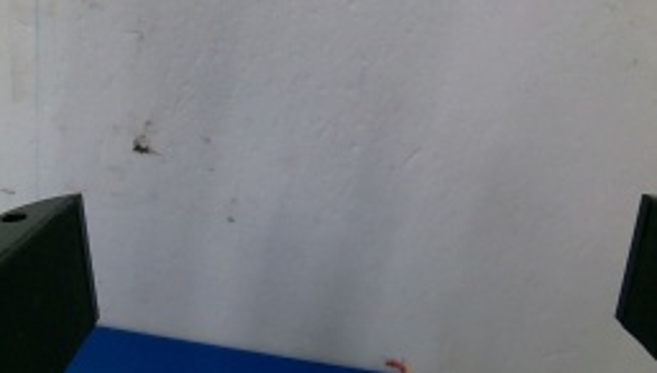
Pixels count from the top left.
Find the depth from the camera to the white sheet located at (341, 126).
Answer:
That's 202 mm.
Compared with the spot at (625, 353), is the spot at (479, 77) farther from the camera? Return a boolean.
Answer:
False
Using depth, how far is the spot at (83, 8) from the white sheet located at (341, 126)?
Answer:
Straight line: 99 mm.
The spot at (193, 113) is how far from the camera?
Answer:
That's 201 mm.
